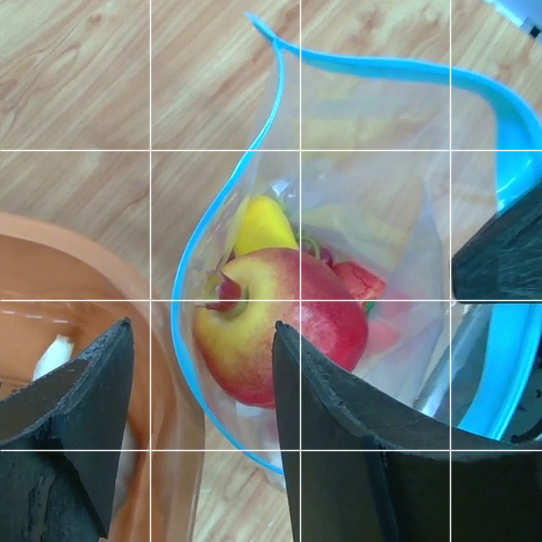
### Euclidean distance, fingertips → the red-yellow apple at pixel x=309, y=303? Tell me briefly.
I estimate 5.7 centimeters.

